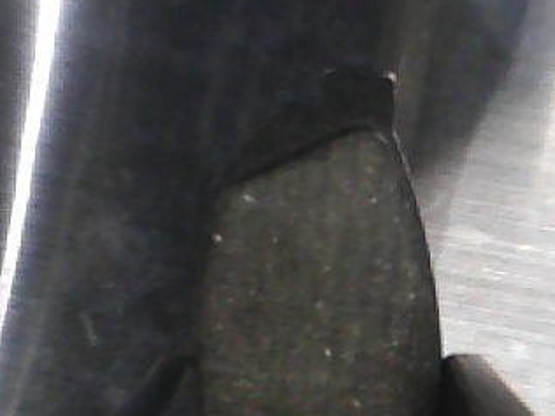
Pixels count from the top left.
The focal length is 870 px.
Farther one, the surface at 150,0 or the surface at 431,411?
surface at 150,0
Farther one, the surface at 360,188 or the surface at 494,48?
surface at 494,48
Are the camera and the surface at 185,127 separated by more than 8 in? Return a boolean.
False
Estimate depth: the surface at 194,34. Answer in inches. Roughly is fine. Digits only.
6
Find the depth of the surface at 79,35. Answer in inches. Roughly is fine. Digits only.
6
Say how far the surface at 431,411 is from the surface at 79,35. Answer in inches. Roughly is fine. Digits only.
4
